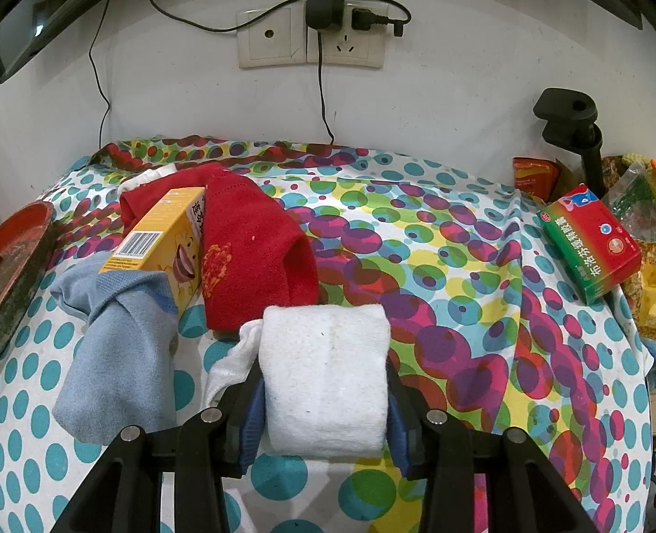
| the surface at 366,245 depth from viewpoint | 205 millimetres |
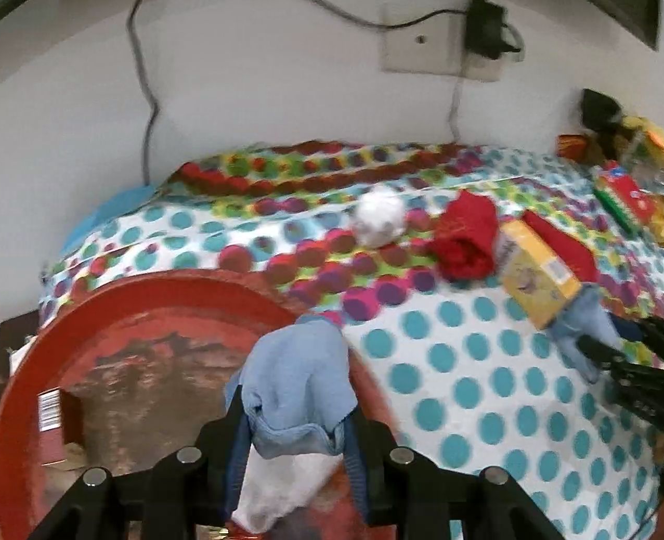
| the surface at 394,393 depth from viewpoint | 210 millimetres |
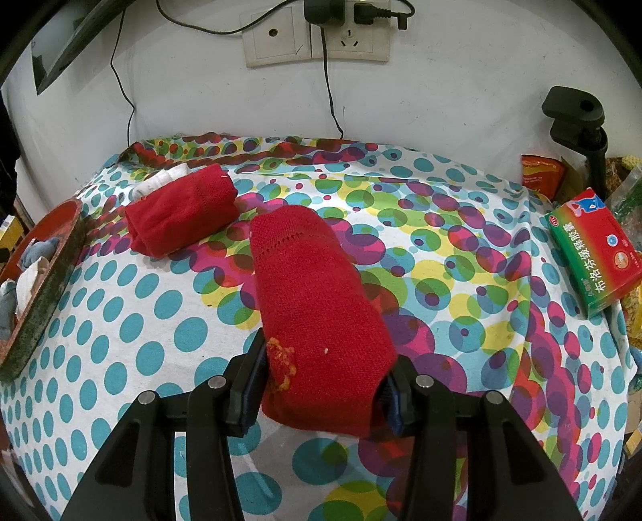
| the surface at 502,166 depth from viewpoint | 232 millimetres |
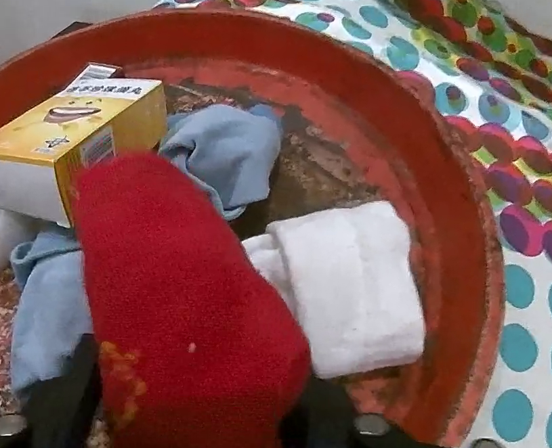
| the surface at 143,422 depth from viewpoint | 81 millimetres |
